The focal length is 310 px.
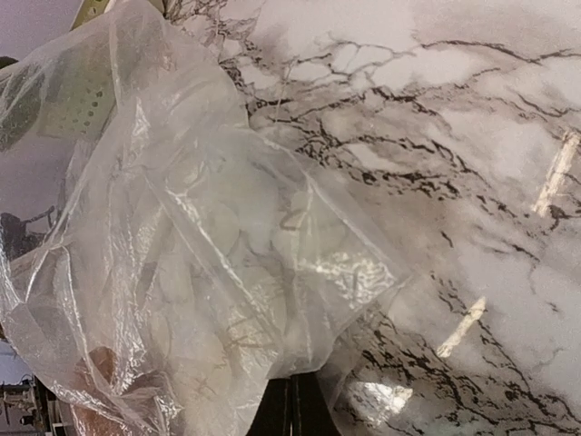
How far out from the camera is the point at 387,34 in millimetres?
90

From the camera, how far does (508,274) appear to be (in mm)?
60

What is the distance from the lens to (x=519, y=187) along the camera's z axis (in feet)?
0.198

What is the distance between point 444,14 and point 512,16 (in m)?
0.022

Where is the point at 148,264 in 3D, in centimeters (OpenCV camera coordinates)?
(-7.7, 2.8, 16.7)

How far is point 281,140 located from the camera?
117 mm

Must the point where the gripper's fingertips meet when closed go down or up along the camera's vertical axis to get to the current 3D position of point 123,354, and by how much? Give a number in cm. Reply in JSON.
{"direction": "down", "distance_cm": 3.4}

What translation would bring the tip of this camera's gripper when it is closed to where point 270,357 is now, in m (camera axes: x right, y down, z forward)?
(-0.005, -0.001, 0.010)

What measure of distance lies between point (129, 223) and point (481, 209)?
0.188 m

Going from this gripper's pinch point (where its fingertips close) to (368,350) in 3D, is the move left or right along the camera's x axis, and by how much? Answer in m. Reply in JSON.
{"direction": "right", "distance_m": 0.023}

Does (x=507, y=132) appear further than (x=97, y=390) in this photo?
No

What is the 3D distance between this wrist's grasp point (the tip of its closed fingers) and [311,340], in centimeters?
1.4

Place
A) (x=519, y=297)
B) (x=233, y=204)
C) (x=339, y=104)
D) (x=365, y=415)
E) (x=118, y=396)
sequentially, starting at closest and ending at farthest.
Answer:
(x=519, y=297) → (x=365, y=415) → (x=339, y=104) → (x=233, y=204) → (x=118, y=396)

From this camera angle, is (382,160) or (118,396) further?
(118,396)

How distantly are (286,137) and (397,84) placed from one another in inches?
1.81

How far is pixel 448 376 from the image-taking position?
65 mm

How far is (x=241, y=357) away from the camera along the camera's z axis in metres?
0.114

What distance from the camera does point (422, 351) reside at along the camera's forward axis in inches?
2.82

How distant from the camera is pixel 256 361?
0.108m

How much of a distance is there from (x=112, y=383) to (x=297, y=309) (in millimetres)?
143

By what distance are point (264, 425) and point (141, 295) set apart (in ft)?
0.442

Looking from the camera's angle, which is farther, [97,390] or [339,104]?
[97,390]

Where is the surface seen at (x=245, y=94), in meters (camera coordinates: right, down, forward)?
(-0.017, -0.056, 0.138)

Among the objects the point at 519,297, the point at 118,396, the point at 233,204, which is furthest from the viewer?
the point at 118,396

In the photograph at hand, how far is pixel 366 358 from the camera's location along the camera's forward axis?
8.2cm

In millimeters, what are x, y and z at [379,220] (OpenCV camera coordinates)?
(28, 1, 86)

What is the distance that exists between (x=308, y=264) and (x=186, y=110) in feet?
0.375
